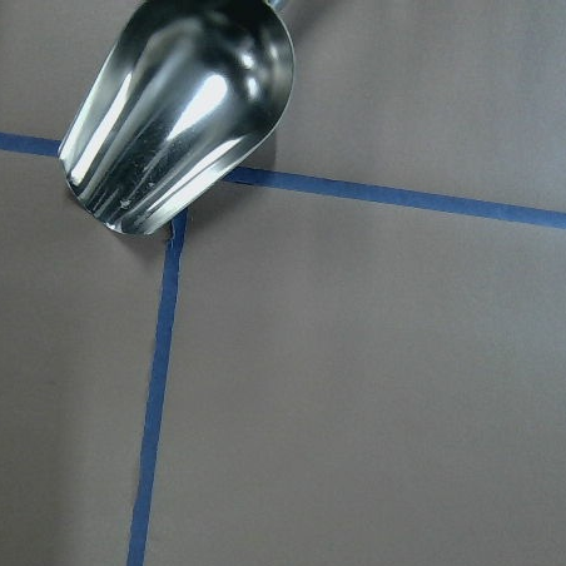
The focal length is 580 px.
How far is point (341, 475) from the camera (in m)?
0.36
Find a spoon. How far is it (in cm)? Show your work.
Location: (193, 87)
Edges: (105, 64), (256, 146)
Size in pixels = sqrt((256 - 105)^2 + (146 - 64)^2) = 172 px
Real size ≈ 9.5 cm
Depth = focal length * real size / size in pixels = 580 * 9.5 / 172 = 32.0 cm
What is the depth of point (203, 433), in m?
0.35
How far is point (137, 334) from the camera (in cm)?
35.0
